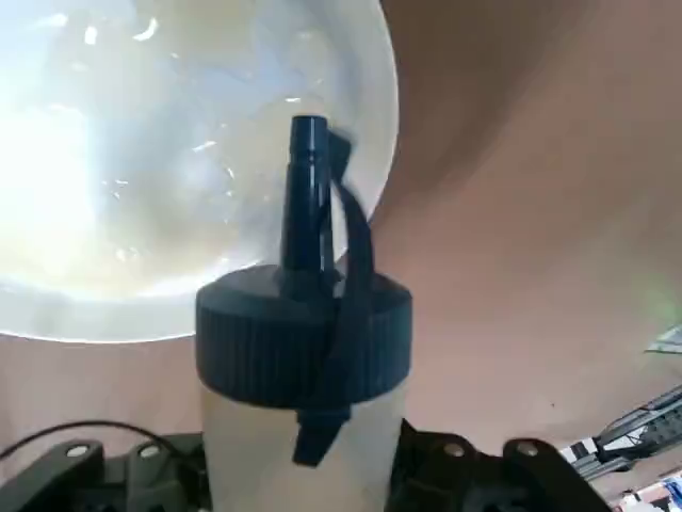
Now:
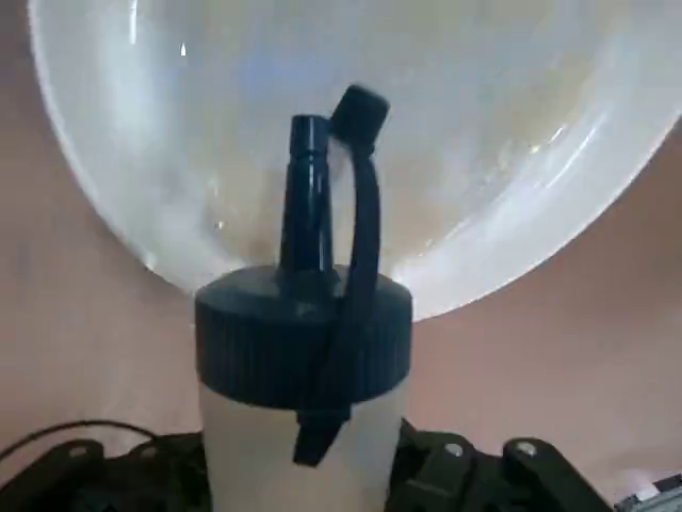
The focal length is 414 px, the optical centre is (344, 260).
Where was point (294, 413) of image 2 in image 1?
moved
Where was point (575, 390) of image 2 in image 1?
[431, 385]
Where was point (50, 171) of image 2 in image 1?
out of view
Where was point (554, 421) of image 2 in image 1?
[422, 413]
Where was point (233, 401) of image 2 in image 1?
on the gripper
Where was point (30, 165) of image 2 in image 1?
out of view
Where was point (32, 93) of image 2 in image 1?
out of view
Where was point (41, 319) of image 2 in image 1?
out of view
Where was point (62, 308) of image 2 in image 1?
out of view
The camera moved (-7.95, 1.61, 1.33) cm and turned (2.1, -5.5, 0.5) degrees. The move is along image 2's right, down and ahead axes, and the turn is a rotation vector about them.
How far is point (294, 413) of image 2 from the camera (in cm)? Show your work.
Same point in image 1: it moved, so can't triangulate
Depth ≈ 8.1 cm
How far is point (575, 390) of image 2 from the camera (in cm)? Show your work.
Same point in image 1: (431, 385)
Lens distortion: small
With the camera's turn undone = (431, 385) rotated by (-2.1, 5.5, -0.5) degrees = (476, 404)
Disparity in x = 476 − 575 = -99 px
Pixels from centre = 476 − 344 = 132 px
Depth = (focal length × move right − pixels from centre × move ahead) / disparity = (414 × (-7.95) − 132 × 1.33) / (-99) = (-3291.3 − 175.56) / (-99) = -3466.86 / (-99) = 35.0 cm
